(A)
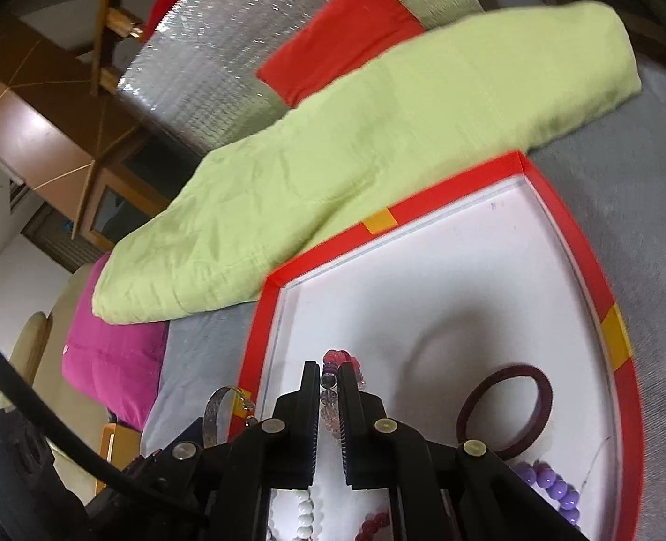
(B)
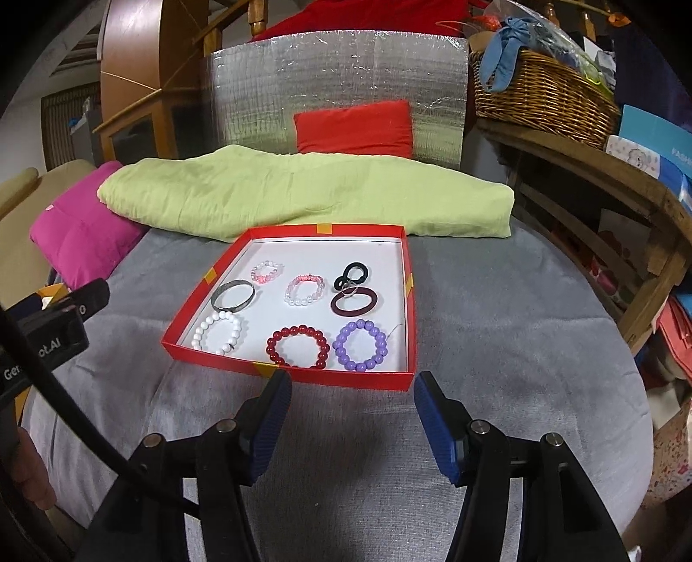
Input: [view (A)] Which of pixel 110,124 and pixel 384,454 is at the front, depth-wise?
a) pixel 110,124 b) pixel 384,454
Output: b)
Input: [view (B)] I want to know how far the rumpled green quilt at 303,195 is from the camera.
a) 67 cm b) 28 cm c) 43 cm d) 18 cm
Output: c)
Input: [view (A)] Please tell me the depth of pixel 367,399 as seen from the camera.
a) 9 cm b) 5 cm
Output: a)
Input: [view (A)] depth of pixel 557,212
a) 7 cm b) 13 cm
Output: b)
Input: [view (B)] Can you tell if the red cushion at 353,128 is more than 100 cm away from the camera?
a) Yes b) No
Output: b)
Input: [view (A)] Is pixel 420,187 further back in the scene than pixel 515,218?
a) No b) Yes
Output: b)
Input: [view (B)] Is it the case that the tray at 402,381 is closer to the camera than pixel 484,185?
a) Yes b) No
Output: a)
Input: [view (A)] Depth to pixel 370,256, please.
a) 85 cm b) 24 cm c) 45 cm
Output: b)
